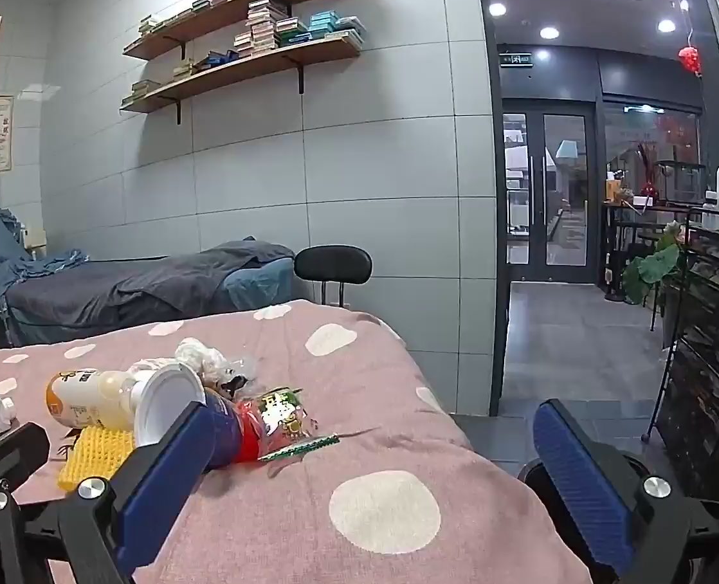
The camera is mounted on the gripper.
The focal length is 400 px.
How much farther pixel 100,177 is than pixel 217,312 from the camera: 88 centimeters.
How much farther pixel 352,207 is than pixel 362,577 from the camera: 133 centimeters.
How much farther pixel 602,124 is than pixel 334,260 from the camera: 209 centimeters.
